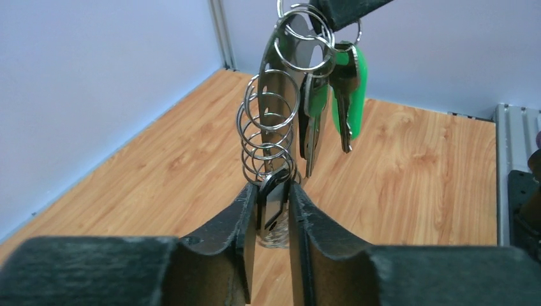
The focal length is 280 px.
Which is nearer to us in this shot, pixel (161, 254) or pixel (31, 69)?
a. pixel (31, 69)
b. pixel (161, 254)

b.

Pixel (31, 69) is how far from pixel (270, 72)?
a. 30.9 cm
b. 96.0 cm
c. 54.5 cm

c.

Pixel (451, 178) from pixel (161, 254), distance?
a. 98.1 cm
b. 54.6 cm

b.

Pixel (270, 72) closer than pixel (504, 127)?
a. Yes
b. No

a.

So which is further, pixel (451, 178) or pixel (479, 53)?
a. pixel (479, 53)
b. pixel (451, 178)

a.

